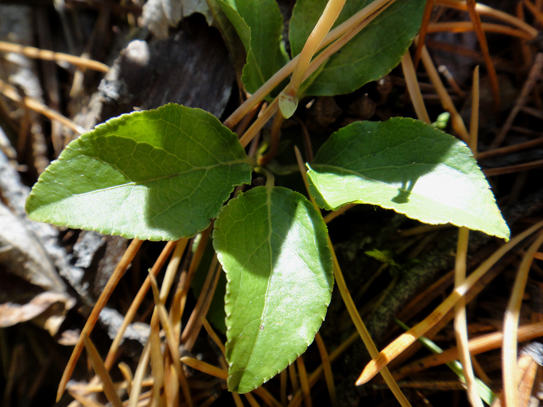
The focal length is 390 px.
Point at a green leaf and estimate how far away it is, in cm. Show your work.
Pixel: (143, 175)
Endpoints: (27, 200), (244, 154)
Size in pixels = sqrt((244 - 27)^2 + (200 - 154)^2) = 222 px
Real size ≈ 2.9 cm
Distance = focal length * real size / size in pixels = 390 * 2.9 / 222 = 5.1 cm
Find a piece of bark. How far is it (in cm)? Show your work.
Pixel: (166, 76)
Endpoints: (79, 115), (227, 55)
Size in pixels = sqrt((227 - 79)^2 + (115 - 55)^2) = 160 px
Real size ≈ 2.8 cm
Distance = focal length * real size / size in pixels = 390 * 2.8 / 160 = 6.8 cm
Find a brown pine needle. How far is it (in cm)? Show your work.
Pixel: (97, 310)
Endpoints: (56, 400), (136, 239)
Size in pixels = sqrt((136 - 56)^2 + (400 - 239)^2) = 180 px
Real size ≈ 2.7 cm
Distance = focal length * real size / size in pixels = 390 * 2.7 / 180 = 5.8 cm
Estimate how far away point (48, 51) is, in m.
0.085
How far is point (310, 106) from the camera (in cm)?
6.9
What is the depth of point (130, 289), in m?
0.070
